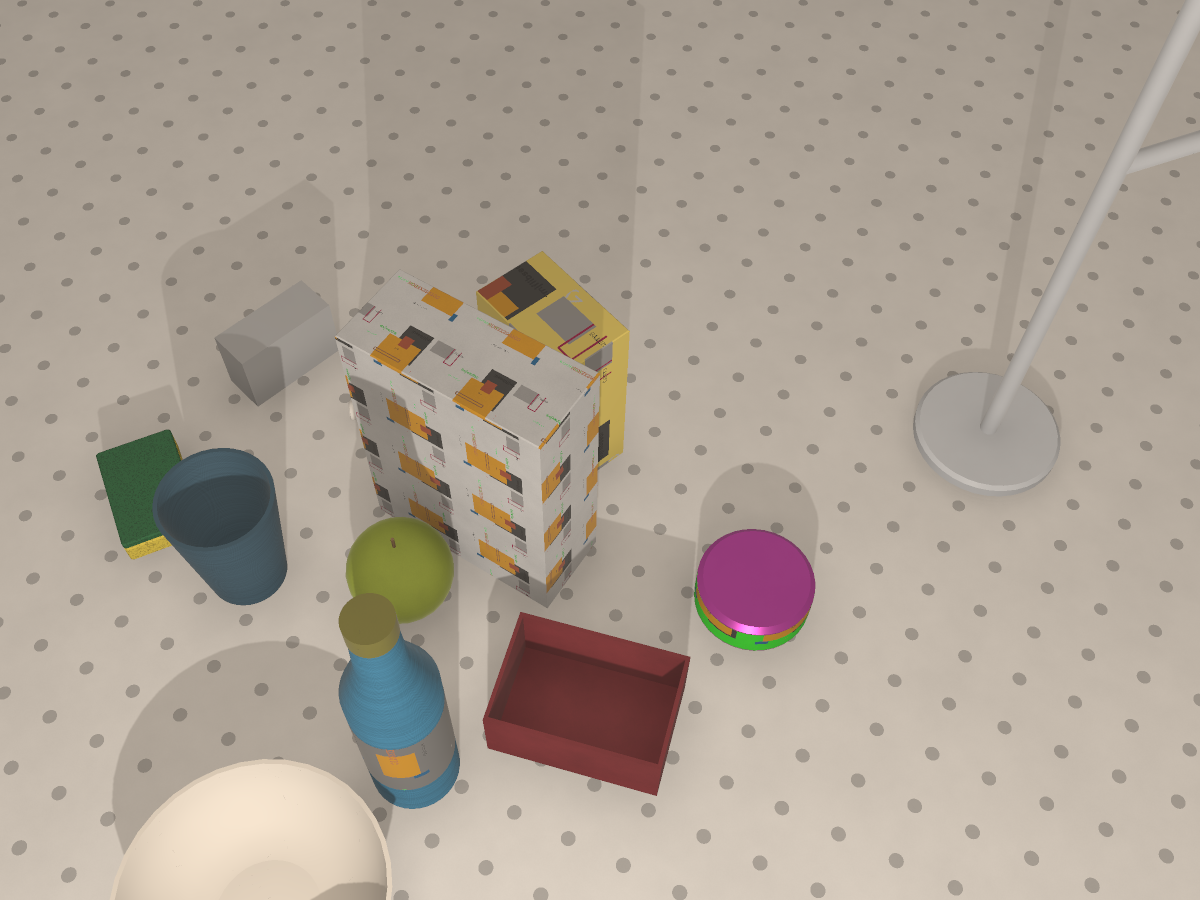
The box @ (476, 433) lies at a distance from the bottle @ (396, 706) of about 17.1 cm.
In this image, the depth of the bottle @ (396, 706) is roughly 69.8 cm.
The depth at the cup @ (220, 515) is 90.3 cm.
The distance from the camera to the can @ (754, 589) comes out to 88.1 cm.
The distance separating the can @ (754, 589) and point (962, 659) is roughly 16.0 cm.
